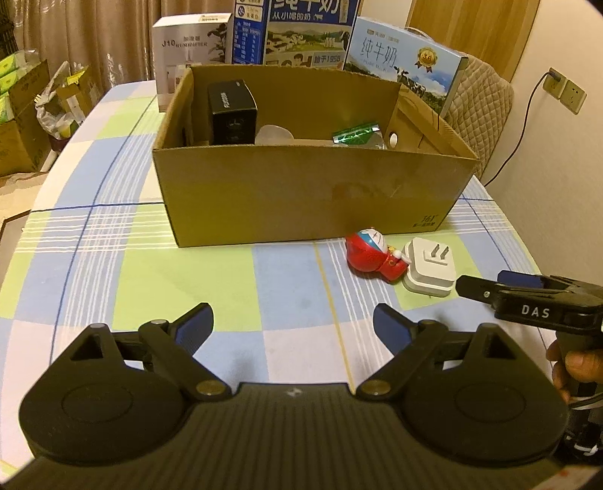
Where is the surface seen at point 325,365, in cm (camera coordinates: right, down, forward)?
(2.8, 11.1, 23.1)

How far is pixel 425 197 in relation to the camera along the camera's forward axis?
294mm

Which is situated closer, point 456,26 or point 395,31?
point 395,31

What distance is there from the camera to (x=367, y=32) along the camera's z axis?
1.685ft

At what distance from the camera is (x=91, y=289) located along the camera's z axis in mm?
237

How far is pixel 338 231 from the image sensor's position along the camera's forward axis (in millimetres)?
315

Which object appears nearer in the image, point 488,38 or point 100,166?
point 100,166

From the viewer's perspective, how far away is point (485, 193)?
45.1 cm

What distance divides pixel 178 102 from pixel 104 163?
8.23 inches

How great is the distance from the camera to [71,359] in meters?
0.06

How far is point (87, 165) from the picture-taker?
13.80 inches

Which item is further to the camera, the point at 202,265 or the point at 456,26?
the point at 456,26

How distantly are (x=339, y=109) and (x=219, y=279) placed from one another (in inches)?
12.55

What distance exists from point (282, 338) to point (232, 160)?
159mm

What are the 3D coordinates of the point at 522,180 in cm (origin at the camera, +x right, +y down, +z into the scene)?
(80.1, -20.5, 72.9)

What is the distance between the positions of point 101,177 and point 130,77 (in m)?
1.33

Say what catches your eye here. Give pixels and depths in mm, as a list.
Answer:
- cardboard box (301, 196): 258 mm

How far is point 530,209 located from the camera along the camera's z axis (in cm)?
70.9
